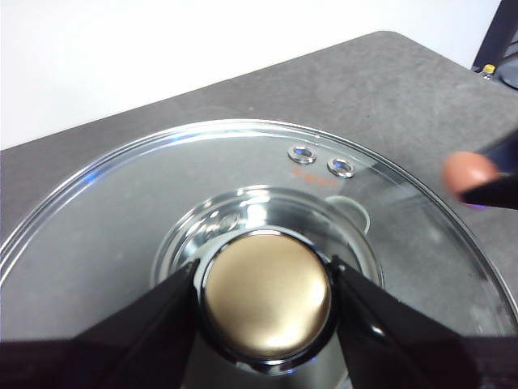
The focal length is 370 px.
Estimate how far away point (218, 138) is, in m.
0.220
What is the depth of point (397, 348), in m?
0.077
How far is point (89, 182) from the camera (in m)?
0.198
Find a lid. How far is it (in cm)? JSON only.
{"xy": [65, 258], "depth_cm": 17.8}
